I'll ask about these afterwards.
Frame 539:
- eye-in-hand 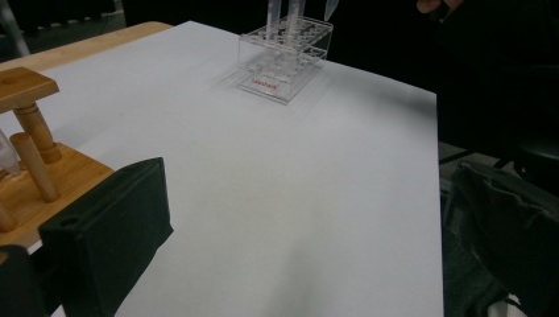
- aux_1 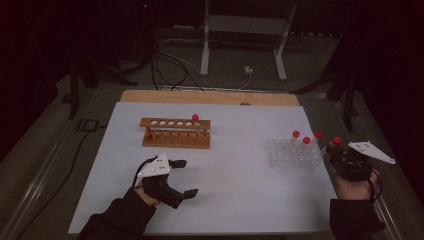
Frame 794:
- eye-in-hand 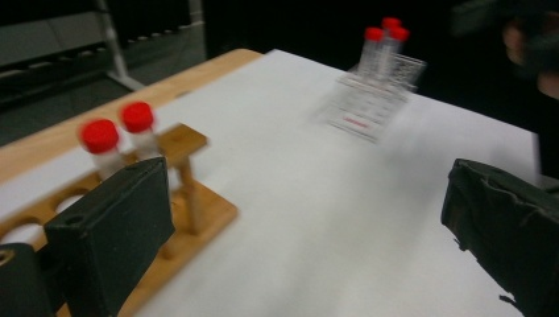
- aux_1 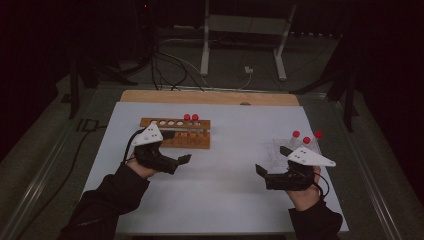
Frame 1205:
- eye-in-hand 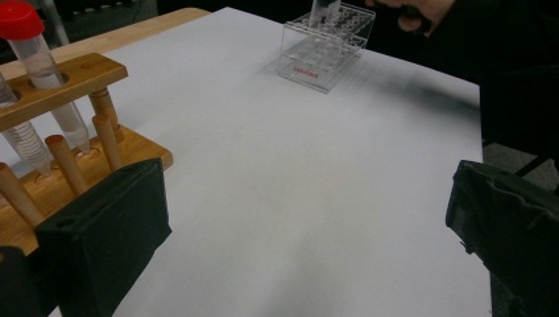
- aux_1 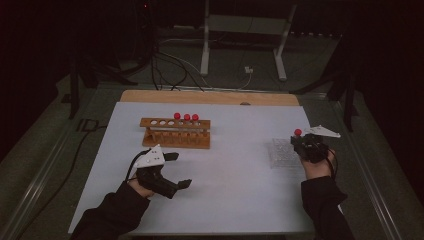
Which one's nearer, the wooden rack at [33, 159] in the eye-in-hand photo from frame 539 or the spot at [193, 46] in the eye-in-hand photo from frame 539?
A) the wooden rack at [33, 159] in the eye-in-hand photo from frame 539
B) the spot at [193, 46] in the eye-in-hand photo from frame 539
A

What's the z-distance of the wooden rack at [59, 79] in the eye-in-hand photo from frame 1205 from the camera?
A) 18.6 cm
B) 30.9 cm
A

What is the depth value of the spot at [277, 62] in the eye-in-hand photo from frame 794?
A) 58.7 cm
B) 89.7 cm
A

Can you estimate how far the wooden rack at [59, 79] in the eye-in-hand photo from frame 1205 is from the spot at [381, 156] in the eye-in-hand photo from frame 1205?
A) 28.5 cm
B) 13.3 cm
A

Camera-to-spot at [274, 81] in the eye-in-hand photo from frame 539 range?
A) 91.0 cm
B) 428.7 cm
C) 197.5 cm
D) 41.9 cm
D

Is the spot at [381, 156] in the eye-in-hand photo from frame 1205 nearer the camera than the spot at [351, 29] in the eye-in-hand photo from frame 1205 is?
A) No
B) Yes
B

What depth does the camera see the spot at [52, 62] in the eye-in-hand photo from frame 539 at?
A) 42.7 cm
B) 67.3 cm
A

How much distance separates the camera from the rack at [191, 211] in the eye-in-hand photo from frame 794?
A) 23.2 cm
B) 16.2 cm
A

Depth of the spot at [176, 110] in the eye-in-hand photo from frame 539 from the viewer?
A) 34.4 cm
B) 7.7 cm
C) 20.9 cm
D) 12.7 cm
A

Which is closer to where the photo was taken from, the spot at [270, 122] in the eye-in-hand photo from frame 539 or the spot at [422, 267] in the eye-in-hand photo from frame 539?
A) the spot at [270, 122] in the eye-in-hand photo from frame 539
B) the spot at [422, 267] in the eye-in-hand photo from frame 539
B

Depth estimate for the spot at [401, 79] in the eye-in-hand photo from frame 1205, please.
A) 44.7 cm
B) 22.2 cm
A

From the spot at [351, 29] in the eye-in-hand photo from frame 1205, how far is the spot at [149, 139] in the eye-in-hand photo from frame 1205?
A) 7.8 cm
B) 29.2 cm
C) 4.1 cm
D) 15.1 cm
B

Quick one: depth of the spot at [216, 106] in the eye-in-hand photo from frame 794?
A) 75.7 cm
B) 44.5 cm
B

